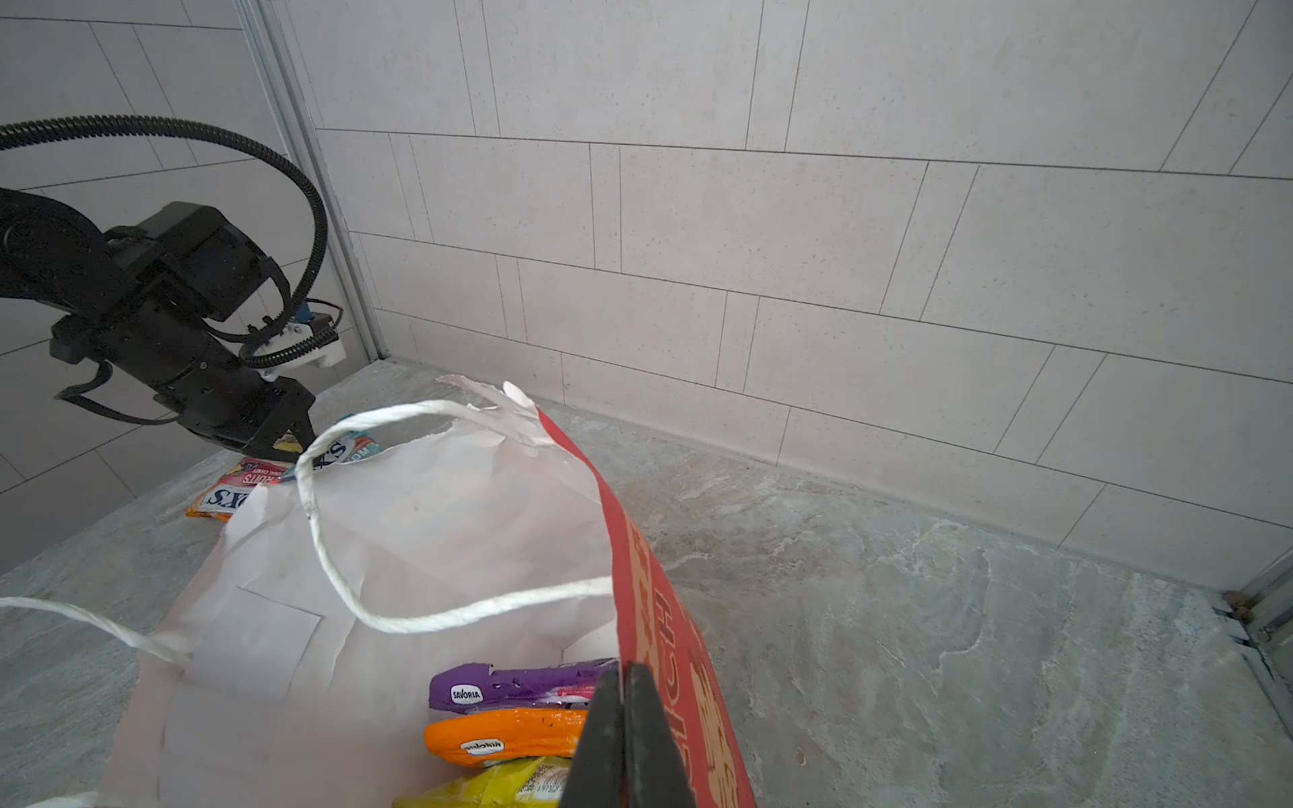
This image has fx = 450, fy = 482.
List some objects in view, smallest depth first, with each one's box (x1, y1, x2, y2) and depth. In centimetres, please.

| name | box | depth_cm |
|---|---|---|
| orange snack package | [424, 708, 587, 768] | 24.3 |
| purple snack package | [429, 658, 618, 714] | 25.8 |

